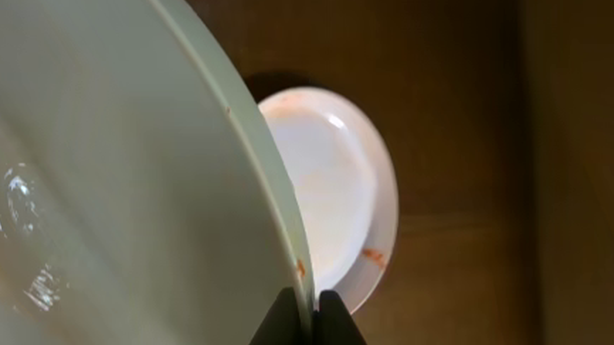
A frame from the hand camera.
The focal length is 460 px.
Operator: The point at x=142, y=44 or the point at x=464, y=137, farther from camera?
Robot: In terms of distance to the camera, between the point at x=142, y=44 and the point at x=464, y=137 the larger belongs to the point at x=464, y=137.
Operator: For the log: distance between the point at x=424, y=178 and the point at x=407, y=209 in centimetres?
Robot: A string stretched from the point at x=424, y=178 to the point at x=407, y=209 would measure 4.3 centimeters.
Operator: which one is more distant the point at x=149, y=41 or the point at x=424, y=178
Robot: Of the point at x=149, y=41 and the point at x=424, y=178, the one farther from the camera is the point at x=424, y=178.
Operator: Does the point at x=444, y=338 fall at a range of less than 20 centimeters from the camera? (yes/no)
Robot: no
Operator: Can you tell how far the point at x=189, y=171 is from the camera in centimetres?
Robot: From the viewpoint of this photo, the point at x=189, y=171 is 11.8 centimeters away.
